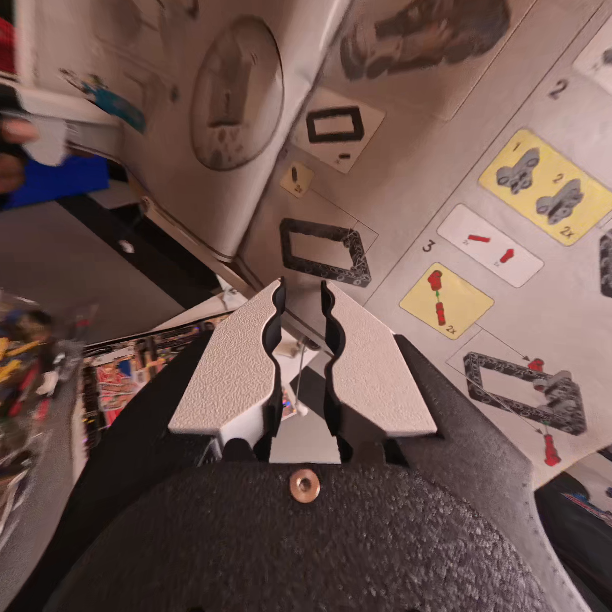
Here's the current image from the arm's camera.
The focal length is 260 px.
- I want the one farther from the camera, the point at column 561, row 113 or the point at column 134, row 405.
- the point at column 561, row 113
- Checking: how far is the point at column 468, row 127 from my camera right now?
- approx. 12.6 centimeters
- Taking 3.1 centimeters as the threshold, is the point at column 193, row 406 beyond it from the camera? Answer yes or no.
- yes
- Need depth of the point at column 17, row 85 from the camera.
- approx. 19.9 centimeters
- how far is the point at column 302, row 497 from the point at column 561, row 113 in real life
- approx. 17.8 centimeters
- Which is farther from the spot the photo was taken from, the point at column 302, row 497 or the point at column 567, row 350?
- the point at column 567, row 350
